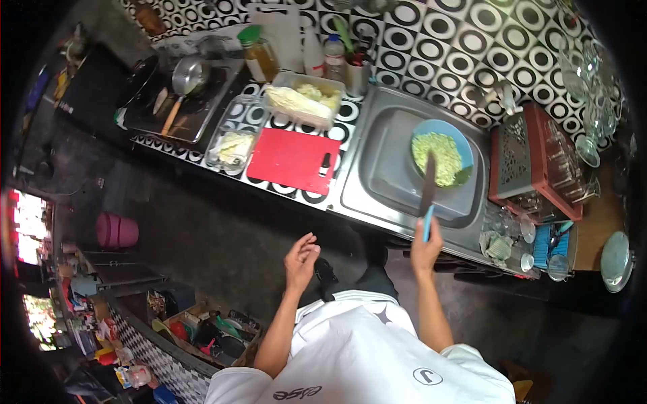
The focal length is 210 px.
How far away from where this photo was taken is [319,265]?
1336 millimetres

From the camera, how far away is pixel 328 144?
0.646 m

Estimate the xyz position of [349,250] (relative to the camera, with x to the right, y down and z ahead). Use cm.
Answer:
(16.3, 31.3, 132.8)

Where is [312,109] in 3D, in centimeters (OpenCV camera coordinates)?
(-3.6, -27.7, 56.9)

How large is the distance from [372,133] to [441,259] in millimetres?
562

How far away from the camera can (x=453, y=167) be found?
0.533 m

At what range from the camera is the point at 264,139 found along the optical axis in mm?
672

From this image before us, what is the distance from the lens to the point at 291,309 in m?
0.410

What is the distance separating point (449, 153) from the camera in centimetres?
52.9

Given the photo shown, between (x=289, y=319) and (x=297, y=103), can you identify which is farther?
(x=297, y=103)

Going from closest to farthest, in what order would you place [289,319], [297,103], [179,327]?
[289,319], [297,103], [179,327]

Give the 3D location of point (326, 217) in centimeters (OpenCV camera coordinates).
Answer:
(1.3, 8.9, 126.1)

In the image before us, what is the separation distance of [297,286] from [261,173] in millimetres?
387

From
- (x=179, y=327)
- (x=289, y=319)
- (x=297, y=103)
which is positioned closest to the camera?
(x=289, y=319)

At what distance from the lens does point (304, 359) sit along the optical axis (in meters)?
0.300

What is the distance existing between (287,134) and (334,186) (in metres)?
0.239

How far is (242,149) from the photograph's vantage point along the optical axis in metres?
0.624

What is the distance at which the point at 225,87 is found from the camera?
23.42 inches

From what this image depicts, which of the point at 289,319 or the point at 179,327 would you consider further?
the point at 179,327

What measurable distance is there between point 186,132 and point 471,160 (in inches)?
36.96

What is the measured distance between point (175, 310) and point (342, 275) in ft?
4.143

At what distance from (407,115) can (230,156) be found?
24.15 inches
